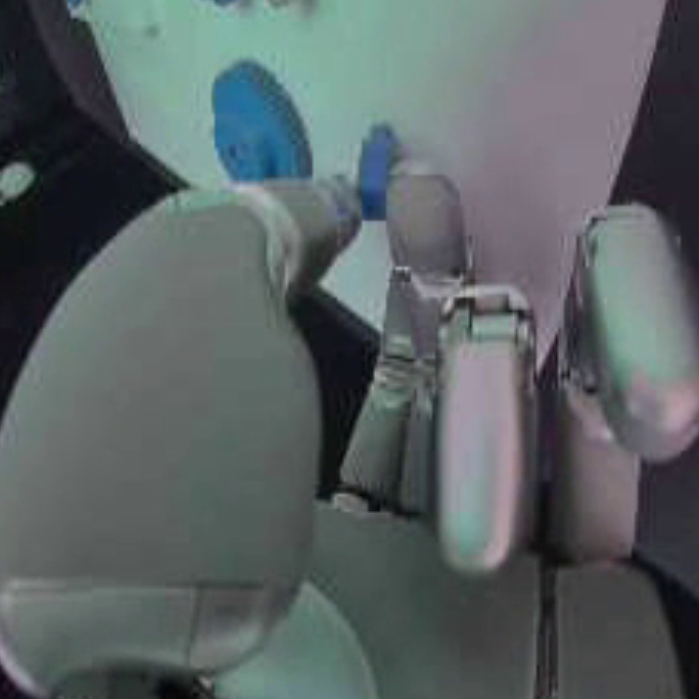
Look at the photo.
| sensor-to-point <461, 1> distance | 3.9 inches |
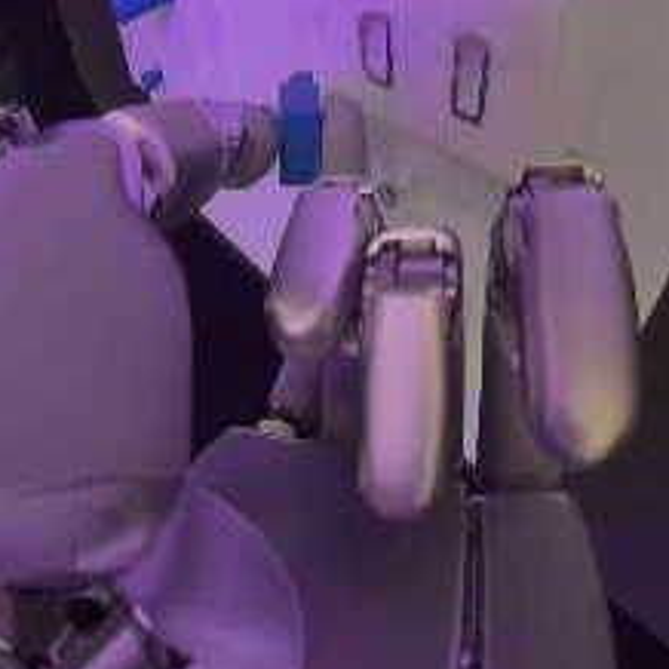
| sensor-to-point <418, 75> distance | 5.1 inches |
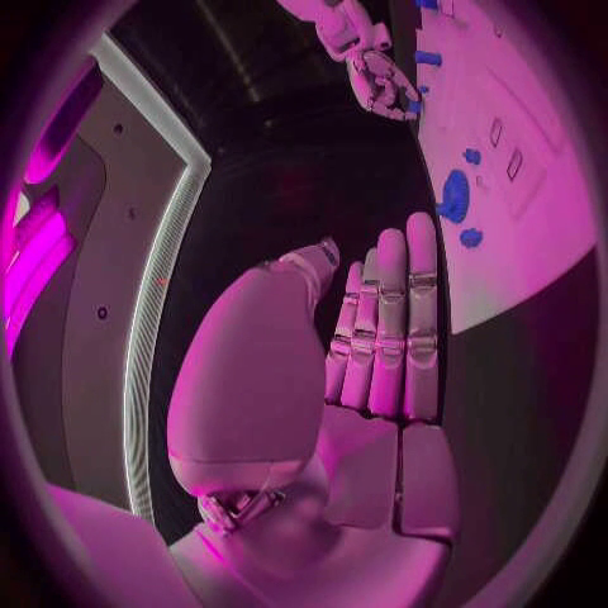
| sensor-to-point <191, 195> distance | 49.2 inches |
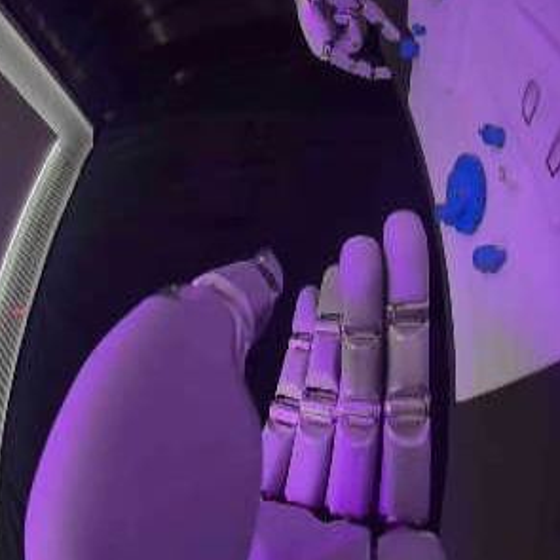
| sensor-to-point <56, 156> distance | 46.2 inches |
